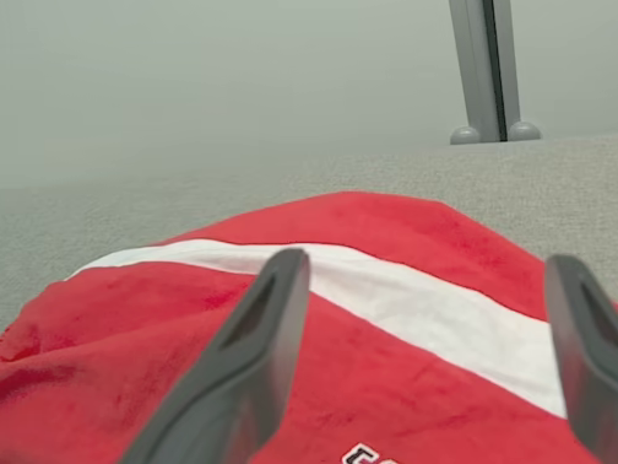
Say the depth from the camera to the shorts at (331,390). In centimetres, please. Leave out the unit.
20.0
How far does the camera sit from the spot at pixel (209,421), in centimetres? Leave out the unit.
7.7
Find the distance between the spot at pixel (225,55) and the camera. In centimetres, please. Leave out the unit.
77.9
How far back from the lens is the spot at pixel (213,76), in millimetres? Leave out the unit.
803
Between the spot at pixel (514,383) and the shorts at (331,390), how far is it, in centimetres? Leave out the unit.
6.0
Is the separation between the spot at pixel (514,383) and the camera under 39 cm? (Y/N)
Y
